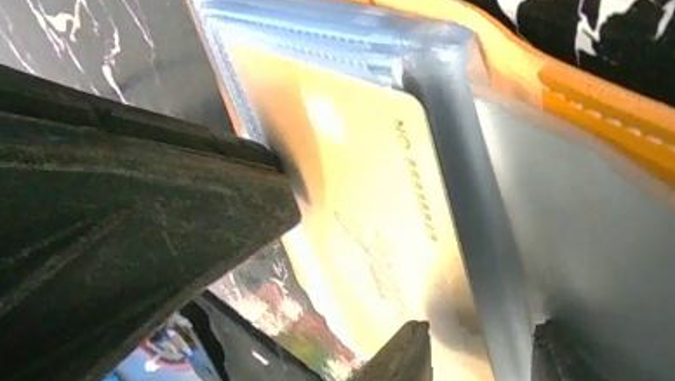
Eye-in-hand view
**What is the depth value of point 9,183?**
~0.13 meters

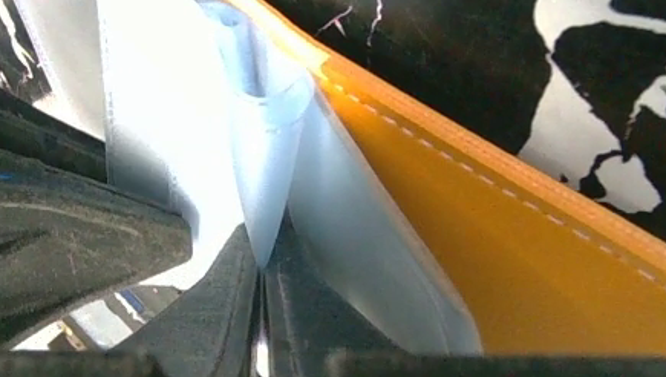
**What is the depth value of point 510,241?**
~0.10 meters

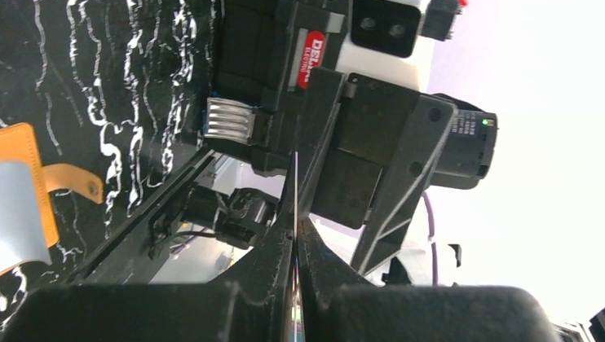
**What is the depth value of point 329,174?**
~0.22 meters

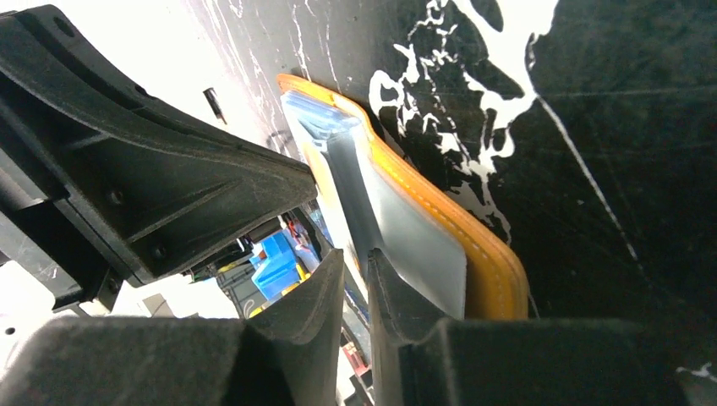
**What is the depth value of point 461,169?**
~0.09 meters

